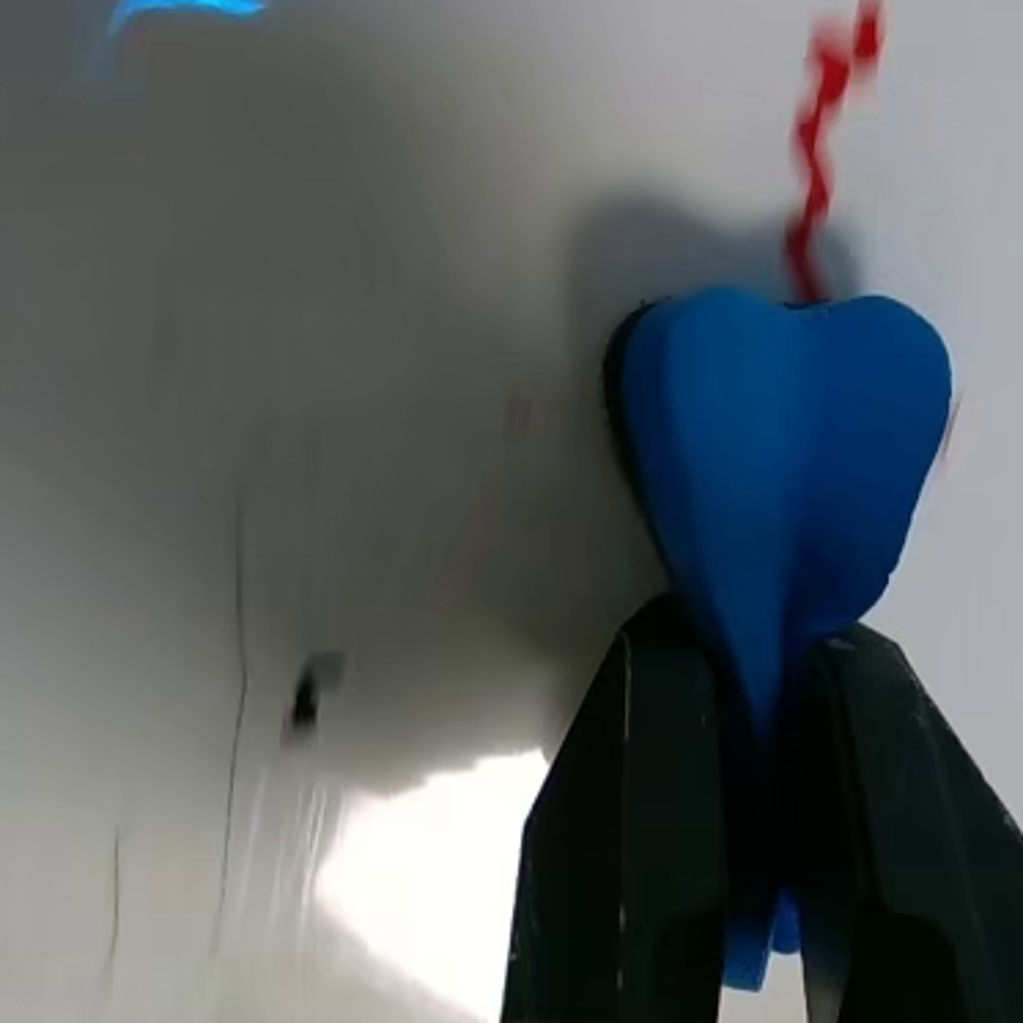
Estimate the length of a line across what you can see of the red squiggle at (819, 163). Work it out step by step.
Actual size ~ 3.0 cm
Edges: (792, 287), (853, 11)
Size in pixels = sqrt((853 - 792)**2 + (287 - 11)**2) = 283 px
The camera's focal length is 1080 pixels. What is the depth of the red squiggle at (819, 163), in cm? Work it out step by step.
Distance from the camera = focal length * actual size / size in pixels = 1080 * 3.0 / 283 = 11.4 cm
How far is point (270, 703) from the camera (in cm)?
11.5
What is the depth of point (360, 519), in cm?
11.2
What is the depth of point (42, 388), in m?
0.093
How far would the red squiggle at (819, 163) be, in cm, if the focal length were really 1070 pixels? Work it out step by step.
Distance from the camera = focal length * actual size / size in pixels = 1070 * 3.0 / 283 = 11.3 cm
